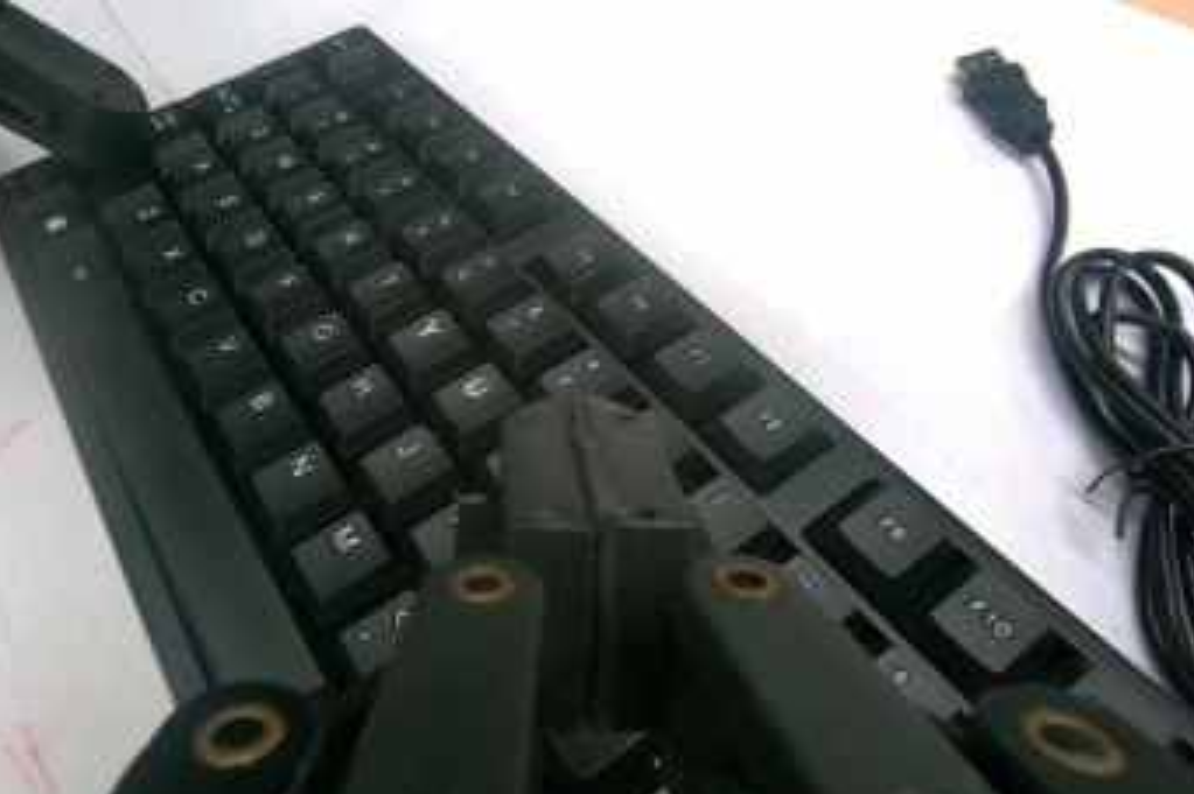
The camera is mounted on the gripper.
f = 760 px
Question: Could you work out the distance between the plug @ (x=999, y=92) and the keyboard @ (x=323, y=288)? (Unit: millimetres) Digits only.
Answer: 209

Question: Planning a pinch grasp: is the plug @ (x=999, y=92) narrower than the 30 mm finger gap? Return a boolean.
Answer: true

Question: Estimate how far from the lens the plug @ (x=999, y=92) is. (Unit: millimetres) Digits only.
Answer: 227

